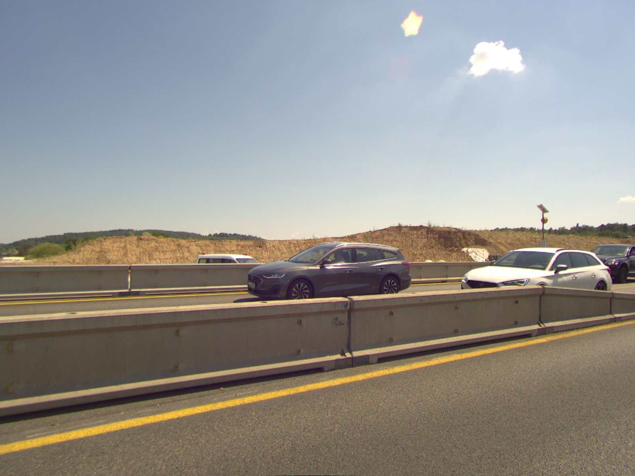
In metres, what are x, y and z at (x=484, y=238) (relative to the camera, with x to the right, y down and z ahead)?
(27.28, 0.15, 64.16)

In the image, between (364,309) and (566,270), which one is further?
(566,270)

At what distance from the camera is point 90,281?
9.95 meters

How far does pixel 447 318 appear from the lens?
5.73m

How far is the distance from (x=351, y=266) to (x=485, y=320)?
428 cm

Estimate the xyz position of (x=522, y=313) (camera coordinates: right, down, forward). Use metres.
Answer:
(3.47, 1.23, 6.66)

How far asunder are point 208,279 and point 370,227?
57970mm

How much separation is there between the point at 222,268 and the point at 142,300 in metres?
2.84

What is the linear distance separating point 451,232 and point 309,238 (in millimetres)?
23314

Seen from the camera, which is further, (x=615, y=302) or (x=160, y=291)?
(x=160, y=291)

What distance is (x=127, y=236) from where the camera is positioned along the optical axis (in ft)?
171

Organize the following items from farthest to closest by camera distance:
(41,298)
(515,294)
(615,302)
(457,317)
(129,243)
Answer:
(129,243)
(41,298)
(615,302)
(515,294)
(457,317)

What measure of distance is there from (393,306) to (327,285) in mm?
4502

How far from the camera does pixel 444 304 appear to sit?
18.7 ft

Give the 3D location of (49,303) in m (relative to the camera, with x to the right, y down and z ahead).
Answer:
(-5.96, 1.41, 8.60)

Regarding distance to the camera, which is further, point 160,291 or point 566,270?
point 160,291

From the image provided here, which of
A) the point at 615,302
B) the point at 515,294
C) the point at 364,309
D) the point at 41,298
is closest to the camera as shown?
the point at 364,309

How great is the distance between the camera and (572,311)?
24.4ft

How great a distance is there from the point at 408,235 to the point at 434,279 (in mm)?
51328

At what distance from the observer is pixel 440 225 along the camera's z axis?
67.5 meters

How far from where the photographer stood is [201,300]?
30.7 feet

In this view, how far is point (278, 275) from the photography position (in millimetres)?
9548

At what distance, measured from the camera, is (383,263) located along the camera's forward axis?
10.5m
